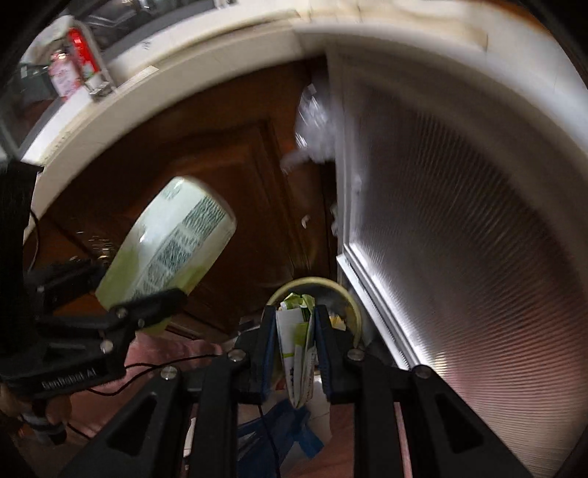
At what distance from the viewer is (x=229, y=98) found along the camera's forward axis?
0.17 meters

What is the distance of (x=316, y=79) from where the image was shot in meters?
0.18

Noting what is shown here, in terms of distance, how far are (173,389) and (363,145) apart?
22.0cm

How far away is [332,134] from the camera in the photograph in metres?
0.20

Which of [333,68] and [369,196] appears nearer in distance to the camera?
[333,68]

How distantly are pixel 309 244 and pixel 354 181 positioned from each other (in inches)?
9.08

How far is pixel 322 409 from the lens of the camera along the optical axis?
58.0cm

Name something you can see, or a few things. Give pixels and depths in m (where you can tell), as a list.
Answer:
- brown wooden cabinet door (221, 166): 0.242 m
- round yellow-rimmed bin (353, 302)
- crumpled clear plastic bag (316, 125)

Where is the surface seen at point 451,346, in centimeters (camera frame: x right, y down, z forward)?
(16.4, 9.7, 17.8)

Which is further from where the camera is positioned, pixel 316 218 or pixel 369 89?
pixel 316 218

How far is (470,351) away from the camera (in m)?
0.15

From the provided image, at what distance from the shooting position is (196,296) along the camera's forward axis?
0.43 meters

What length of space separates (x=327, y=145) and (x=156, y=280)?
0.20 metres

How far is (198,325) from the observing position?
0.54m

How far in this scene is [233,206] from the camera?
0.994ft

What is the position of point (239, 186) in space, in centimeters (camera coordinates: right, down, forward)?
(-7.2, -8.7, 27.9)

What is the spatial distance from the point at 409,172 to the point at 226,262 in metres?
0.34

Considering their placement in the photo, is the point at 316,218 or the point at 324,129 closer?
the point at 324,129
